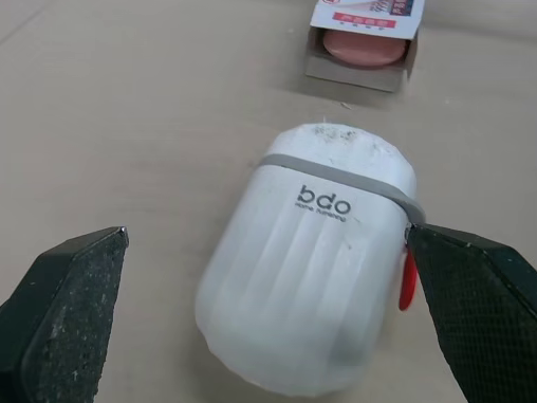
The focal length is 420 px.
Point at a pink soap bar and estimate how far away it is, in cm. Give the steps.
Position in the image: (364, 50)
Opposite edges: (323, 44), (402, 55)
Size in pixels = sqrt((402 - 323)^2 + (55 - 44)^2) = 80 px
Physical size ≈ 4.5 cm
Depth = focal length * physical size / size in pixels = 420 * 4.5 / 80 = 23.6 cm
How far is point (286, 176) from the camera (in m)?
0.153
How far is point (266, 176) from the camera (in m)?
0.156
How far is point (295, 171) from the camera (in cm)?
15.4
